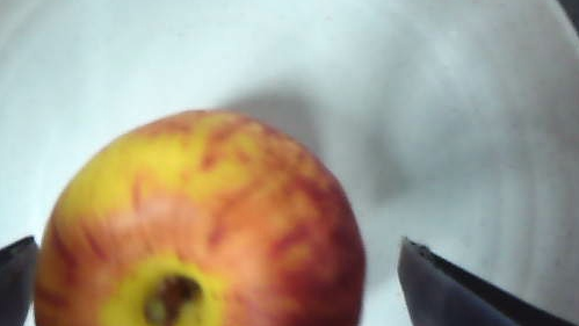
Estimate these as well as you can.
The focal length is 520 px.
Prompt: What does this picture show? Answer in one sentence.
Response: A red and yellow apple sits on a pale, whitish surface, with dark gripper fingertips at the left and right edges of the view.

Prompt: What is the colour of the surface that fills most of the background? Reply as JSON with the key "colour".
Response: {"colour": "white"}

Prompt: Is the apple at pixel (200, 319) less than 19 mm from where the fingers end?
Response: No

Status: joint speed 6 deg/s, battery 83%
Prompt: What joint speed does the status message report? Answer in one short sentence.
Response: The reported joint speed is 6 deg/s.

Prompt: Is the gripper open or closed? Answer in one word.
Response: Open

